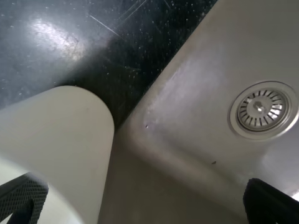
[request] closest to cam between pixel (20,200) and pixel (98,69)? Reply in plain English.
[reply] Pixel (20,200), it seems.
[request] Where along the depth axis is pixel (72,54), counting from the camera, in millimetres? Reply in plain English.
[reply] Approximately 140 millimetres.
[request] i need the depth for pixel (18,54)
Measure in millimetres. Reply in plain English.
[reply] I'd say 141 millimetres.
[request] Work out how far pixel (13,9) is from the camera's viewpoint. Measure in millimetres. Reply in plain English.
[reply] It's about 127 millimetres away.
[request] From this vantage point, how far off is pixel (127,57), in millimetres? Reply in plain English.
[reply] Roughly 141 millimetres.
